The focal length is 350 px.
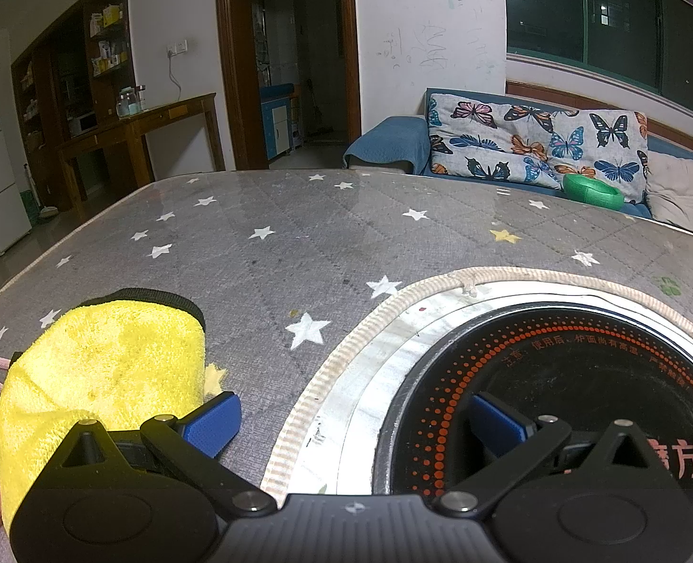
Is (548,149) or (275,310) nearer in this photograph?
(275,310)

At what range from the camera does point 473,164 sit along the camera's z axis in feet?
4.341

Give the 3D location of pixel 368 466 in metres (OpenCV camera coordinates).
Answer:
(0.009, 0.082, 0.139)

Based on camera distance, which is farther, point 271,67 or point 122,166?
point 271,67

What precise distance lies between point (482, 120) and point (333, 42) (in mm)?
3102

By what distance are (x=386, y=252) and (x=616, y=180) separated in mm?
1657

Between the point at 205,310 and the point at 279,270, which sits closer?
the point at 205,310

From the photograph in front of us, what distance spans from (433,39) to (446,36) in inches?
2.72

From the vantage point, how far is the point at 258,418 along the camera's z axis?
0.559ft

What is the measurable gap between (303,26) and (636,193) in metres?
3.862

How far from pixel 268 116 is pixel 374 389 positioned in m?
2.901

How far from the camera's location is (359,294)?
25.5 cm

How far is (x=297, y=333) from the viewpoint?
0.734 feet

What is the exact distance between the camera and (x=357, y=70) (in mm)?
1612

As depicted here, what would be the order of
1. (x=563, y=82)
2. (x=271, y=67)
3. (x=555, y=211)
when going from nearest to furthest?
(x=555, y=211)
(x=563, y=82)
(x=271, y=67)

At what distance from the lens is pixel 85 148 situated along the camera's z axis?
4.676 ft

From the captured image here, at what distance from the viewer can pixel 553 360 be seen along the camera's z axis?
18.0cm

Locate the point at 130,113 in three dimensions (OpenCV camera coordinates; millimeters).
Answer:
(-1412, -1127, 1759)

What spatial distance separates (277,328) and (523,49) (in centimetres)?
251.6

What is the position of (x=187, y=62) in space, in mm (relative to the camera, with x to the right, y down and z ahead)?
(-1038, -1443, 1770)

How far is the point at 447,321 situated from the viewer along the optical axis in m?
0.216

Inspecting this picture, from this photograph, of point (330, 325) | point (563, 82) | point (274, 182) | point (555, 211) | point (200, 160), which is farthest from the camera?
point (200, 160)

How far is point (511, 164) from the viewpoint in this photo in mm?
1313
